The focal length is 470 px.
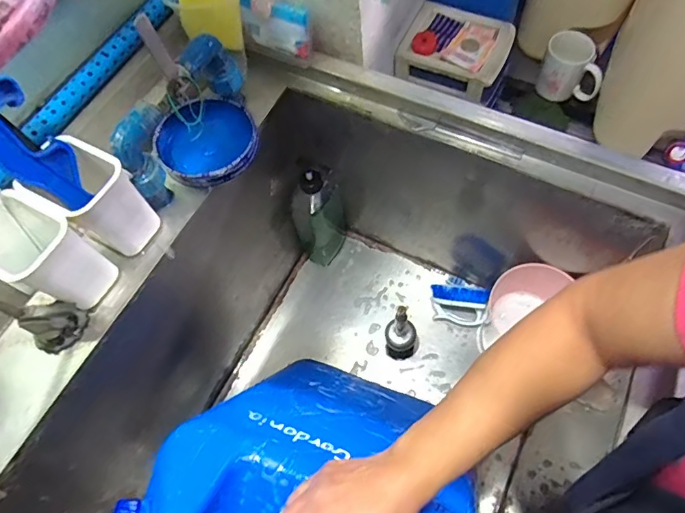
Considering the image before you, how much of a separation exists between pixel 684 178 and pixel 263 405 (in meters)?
0.545

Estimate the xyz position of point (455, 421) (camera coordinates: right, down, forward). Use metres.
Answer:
(0.094, 0.135, 0.384)

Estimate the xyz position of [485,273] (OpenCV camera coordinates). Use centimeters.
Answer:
(28.7, 3.3, 91.6)

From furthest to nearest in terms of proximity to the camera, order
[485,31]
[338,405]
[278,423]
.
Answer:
[485,31] → [338,405] → [278,423]

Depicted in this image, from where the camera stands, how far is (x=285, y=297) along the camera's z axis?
3.168 ft

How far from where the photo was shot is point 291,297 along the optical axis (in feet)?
3.086

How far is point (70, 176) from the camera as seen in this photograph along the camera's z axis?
50.0 cm

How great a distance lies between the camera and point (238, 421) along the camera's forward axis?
1.645 feet

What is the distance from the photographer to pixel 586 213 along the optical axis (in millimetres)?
575

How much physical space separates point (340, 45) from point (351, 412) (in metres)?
0.488

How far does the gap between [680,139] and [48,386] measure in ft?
3.182

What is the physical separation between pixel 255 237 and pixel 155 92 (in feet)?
1.249

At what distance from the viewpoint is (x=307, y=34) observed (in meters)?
0.601

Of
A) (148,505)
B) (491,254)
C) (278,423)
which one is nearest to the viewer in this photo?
(148,505)

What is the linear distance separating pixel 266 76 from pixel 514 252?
0.591 metres

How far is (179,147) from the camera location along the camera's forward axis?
59.9 centimetres

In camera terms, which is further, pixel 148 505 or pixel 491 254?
pixel 491 254

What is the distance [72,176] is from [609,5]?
1.189 m

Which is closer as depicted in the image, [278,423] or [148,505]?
[148,505]

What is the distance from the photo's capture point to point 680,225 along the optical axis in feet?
1.710

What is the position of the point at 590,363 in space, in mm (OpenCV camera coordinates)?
(195, 84, 356)

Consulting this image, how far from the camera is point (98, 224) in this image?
48.7 cm
